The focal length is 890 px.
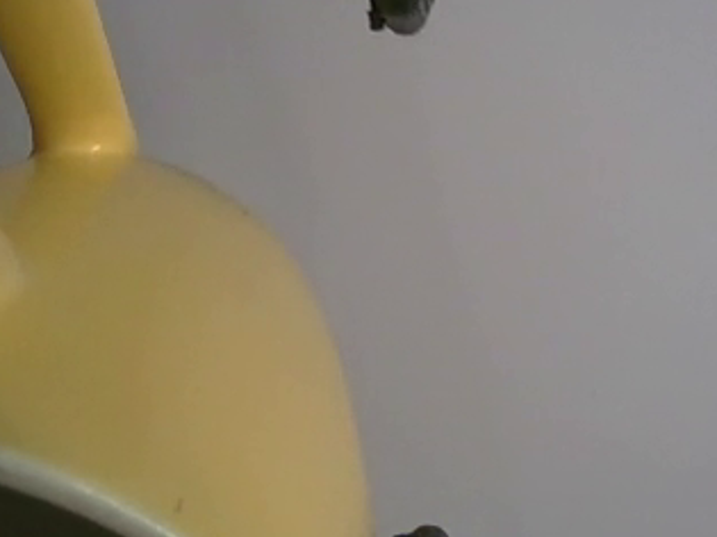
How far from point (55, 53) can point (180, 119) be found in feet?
1.291

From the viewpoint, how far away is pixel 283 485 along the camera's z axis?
69mm

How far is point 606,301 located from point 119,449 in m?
0.459

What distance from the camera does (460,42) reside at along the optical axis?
483 mm

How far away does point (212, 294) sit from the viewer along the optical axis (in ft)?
0.277

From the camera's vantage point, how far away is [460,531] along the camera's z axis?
19.51 inches

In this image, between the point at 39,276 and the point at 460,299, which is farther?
the point at 460,299

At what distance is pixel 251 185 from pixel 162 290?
16.18 inches

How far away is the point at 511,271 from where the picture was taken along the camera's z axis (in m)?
0.490

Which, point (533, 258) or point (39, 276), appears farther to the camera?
point (533, 258)

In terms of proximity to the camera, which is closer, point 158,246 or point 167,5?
point 158,246

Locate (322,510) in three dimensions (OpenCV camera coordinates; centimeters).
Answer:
(-0.3, 2.0, 7.3)

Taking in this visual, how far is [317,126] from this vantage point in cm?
48.5

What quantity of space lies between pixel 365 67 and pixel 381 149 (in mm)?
45

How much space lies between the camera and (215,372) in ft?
0.240

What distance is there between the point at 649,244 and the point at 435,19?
6.67 inches

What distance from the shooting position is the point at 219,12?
48.2cm

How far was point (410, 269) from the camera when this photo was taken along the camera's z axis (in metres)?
0.489

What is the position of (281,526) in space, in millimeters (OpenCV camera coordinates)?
(-6, 19, 65)

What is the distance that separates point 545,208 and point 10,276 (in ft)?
1.444

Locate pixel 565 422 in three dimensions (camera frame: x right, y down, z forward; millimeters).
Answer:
(114, 84, 495)
